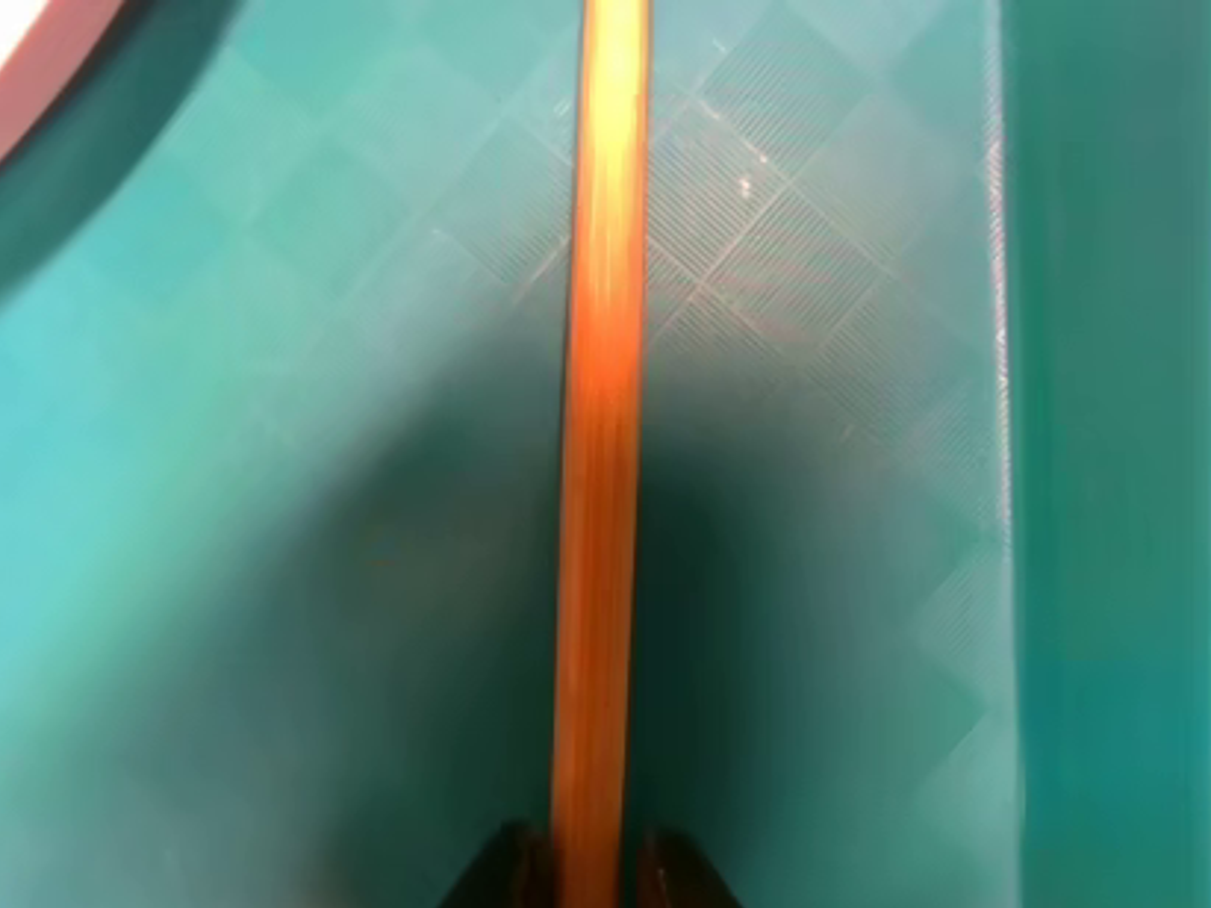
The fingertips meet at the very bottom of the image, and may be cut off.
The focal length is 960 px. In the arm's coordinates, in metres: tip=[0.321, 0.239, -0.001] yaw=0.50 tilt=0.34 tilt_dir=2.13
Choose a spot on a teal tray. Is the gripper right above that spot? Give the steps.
Teal tray: pixel (107, 502)
Going straight down, the gripper lands at: (585, 877)
Error right in the image: about -0.049 m
Error up in the image: about 0.037 m
Image right, in the arm's axes = (cos(yaw), sin(yaw)) = (cos(0.50), sin(0.50)) = (0.878, 0.479)
Image up, in the arm's axes = (-sin(yaw), cos(yaw)) = (-0.479, 0.878)
Move = error right * image right + error up * image up = -0.049 * (0.878, 0.479) + 0.037 * (-0.479, 0.878) = (-0.061, 0.009) m
New position = tip + move = (0.321, 0.239) + (-0.061, 0.009) = (0.260, 0.248) m
Distance to move = sqrt((-0.061)^2 + 0.009^2) = 0.062 m
Lined up (within 0.02 m)? 0.062 >= 0.02, so no
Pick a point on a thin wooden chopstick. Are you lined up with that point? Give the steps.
Thin wooden chopstick: pixel (611, 151)
Going straight down, the gripper lands at: (585, 877)
Error right in the image: about 0.002 m
Error up in the image: about 0.071 m
Image right, in the arm's axes = (cos(yaw), sin(yaw)) = (cos(0.50), sin(0.50)) = (0.878, 0.479)
Image up, in the arm's axes = (-sin(yaw), cos(yaw)) = (-0.479, 0.878)
Move = error right * image right + error up * image up = 0.002 * (0.878, 0.479) + 0.071 * (-0.479, 0.878) = (-0.032, 0.063) m
New position = tip + move = (0.321, 0.239) + (-0.032, 0.063) = (0.289, 0.302) m
Distance to move = sqrt((-0.032)^2 + 0.063^2) = 0.071 m
Lined up (within 0.02 m)? 0.071 >= 0.02, so no
